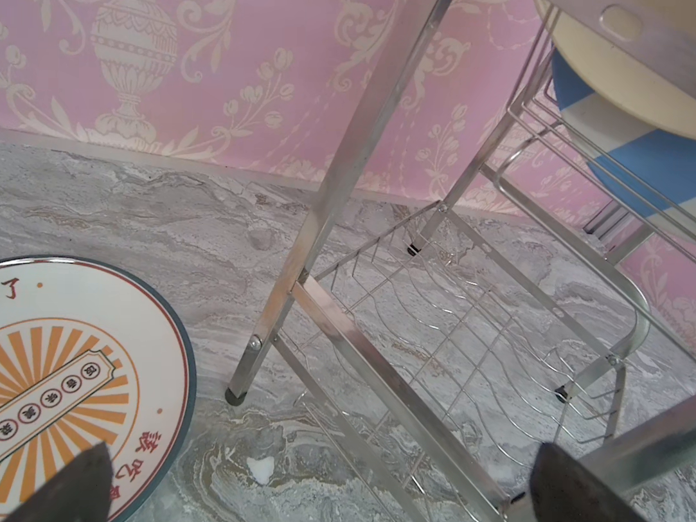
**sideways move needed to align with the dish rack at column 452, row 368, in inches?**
right 5.5 in

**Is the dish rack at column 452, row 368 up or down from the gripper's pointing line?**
down

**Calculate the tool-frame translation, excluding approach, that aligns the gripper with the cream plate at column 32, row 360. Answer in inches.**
left 8.0 in / down 5.2 in

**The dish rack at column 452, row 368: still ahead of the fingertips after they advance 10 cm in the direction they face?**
yep

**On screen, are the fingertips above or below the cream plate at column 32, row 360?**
below

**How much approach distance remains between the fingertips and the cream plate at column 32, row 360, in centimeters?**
approximately 16.8 cm

